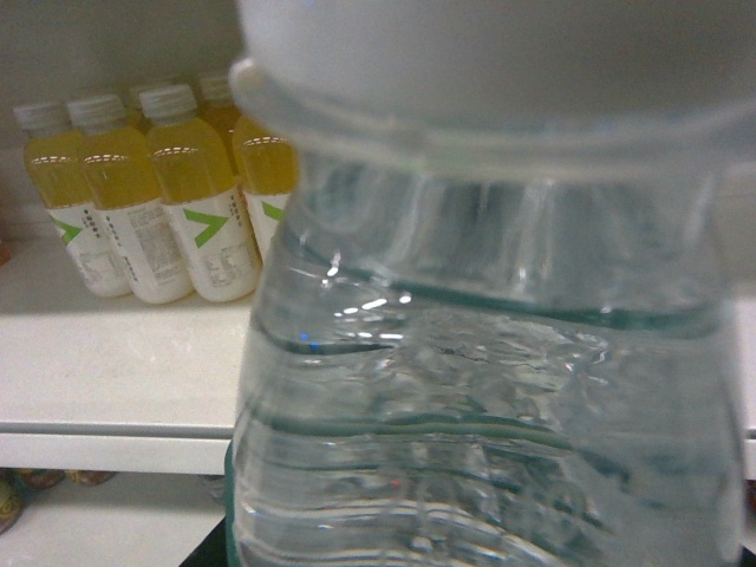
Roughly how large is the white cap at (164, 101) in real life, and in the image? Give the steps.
True size ≈ 4.0 cm
Opposite edges: (141, 107), (193, 96)
Apparent size = √((193 − 141)² + (107 − 96)²) = 53 px
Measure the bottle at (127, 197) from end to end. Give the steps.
True size ≈ 17.9 cm
Opposite edges: (95, 97), (161, 302)
Apparent size = √((161 − 95)² + (302 − 97)²) = 215 px
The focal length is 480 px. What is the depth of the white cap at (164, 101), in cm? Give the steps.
Distance = focal length × true size ÷ apparent size = 480 × 4.0 ÷ 53 = 36.2 cm
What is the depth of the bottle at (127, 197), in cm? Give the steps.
Distance = focal length × true size ÷ apparent size = 480 × 17.9 ÷ 215 = 40.0 cm
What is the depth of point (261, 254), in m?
0.414
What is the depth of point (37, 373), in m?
0.382
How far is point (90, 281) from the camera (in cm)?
46.0
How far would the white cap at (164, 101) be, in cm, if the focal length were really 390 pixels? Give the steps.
Distance = focal length × true size ÷ apparent size = 390 × 4.0 ÷ 53 = 29.4 cm
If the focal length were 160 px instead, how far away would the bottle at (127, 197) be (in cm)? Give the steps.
Distance = focal length × true size ÷ apparent size = 160 × 17.9 ÷ 215 = 13.3 cm
